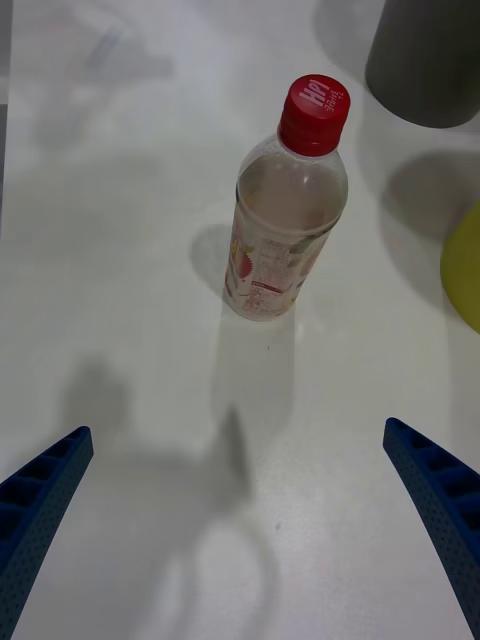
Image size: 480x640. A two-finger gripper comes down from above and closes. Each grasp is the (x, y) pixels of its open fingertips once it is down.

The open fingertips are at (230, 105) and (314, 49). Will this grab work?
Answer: No

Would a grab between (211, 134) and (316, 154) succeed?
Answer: No

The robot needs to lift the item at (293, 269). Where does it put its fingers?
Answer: [[249, 141], [355, 171]]

